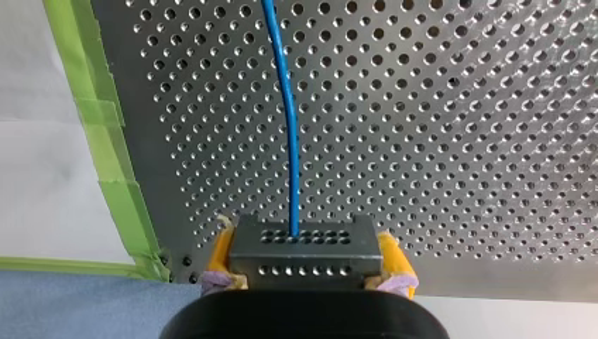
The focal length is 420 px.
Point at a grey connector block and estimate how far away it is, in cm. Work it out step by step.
Location: (303, 253)
Edges: (229, 251), (380, 253)
Size in the image = sqrt((380 - 229)**2 + (253 - 251)**2) = 151 px
Real size ~ 4.1 cm
Distance = focal length * real size / size in the image = 420 * 4.1 / 151 = 11.4 cm
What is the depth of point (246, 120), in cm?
38.0
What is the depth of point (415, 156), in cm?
38.2
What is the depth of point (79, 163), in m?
0.434
